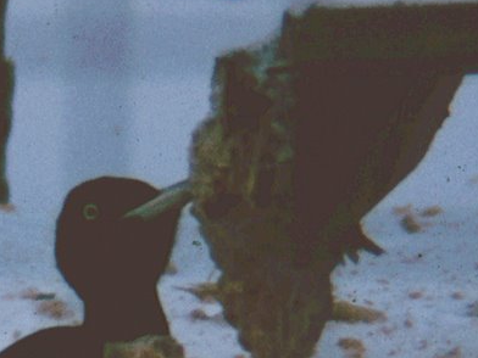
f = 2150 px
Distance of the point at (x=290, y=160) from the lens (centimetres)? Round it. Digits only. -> 121
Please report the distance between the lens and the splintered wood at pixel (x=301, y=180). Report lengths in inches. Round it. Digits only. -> 48
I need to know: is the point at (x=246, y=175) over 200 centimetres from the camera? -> No
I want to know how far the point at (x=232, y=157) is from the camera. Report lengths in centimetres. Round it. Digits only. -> 124
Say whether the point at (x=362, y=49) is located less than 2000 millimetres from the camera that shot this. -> Yes
